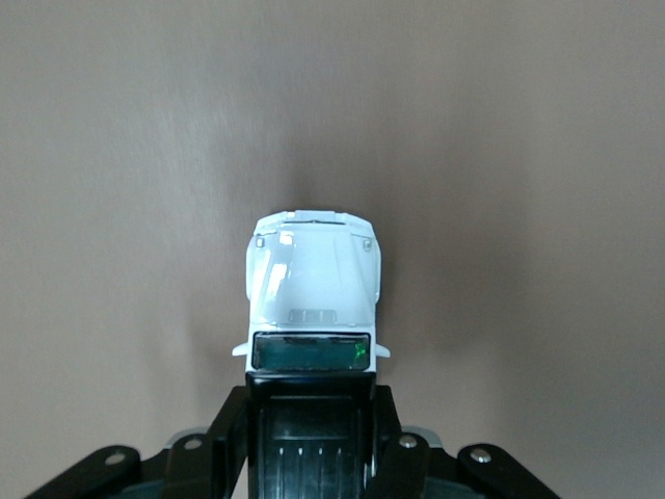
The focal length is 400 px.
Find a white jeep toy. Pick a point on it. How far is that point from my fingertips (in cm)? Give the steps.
Where the fingertips would meet: at (310, 406), depth ≈ 16.4 cm
White jeep toy: at (310, 297), depth ≈ 14.2 cm
Forward = object depth - fingertip depth = 14.2 - 16.4 = -2.2 cm
Right of the fingertips ≈ 0.1 cm
Down from the fingertips ≈ -4.7 cm
Total distance = sqrt(forward^2 + right^2 + down^2) = sqrt((-2.2)^2 + 0.1^2 + (-4.7)^2) = 5.2 cm
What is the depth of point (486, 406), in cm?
19.3
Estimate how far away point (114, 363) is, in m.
0.18
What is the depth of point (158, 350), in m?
0.18
